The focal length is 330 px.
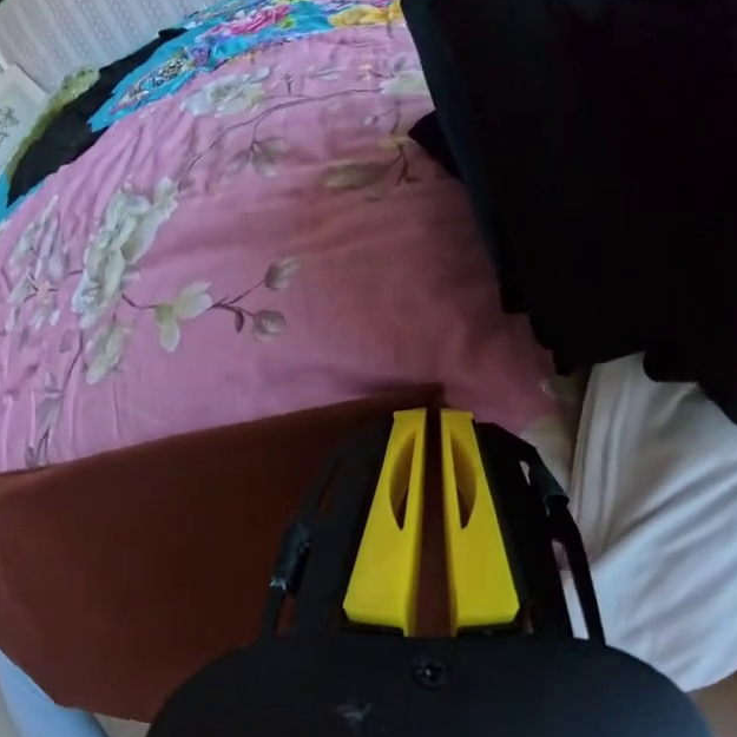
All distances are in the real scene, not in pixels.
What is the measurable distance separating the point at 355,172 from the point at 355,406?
22.5cm

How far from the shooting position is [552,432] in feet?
0.663

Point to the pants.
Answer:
(160,554)

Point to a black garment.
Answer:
(679,177)

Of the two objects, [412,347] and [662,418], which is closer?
[662,418]

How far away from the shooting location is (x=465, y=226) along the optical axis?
25.5 cm

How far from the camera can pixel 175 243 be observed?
0.315m

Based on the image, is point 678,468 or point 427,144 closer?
point 678,468

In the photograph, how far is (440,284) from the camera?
0.245 m

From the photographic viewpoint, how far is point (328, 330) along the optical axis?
0.255 meters

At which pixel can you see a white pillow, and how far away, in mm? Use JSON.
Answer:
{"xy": [715, 531], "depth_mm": 110}

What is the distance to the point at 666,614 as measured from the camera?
0.112 meters

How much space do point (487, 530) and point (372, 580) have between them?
0.030 metres

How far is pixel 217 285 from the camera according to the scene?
288 millimetres

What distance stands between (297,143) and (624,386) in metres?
0.392

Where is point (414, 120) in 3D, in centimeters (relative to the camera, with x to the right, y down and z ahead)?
(3.7, -27.3, 30.7)

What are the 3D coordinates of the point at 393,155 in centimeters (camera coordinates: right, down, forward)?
(1.6, -21.3, 29.5)

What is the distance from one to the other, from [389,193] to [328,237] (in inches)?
2.70

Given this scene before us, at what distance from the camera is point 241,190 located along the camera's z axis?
0.316 metres
